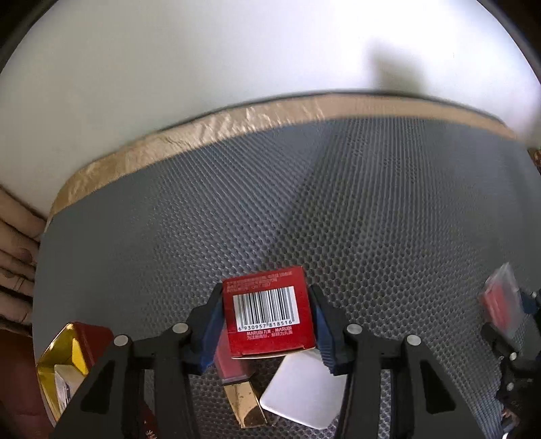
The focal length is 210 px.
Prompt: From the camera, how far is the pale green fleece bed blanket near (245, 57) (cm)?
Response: I'd need a view that shows the pale green fleece bed blanket, and this one doesn't.

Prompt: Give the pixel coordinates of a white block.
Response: (304, 391)

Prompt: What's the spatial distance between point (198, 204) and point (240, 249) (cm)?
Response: About 7.0 centimetres, straight-line.

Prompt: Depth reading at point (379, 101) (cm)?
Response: That's 22.9 centimetres.

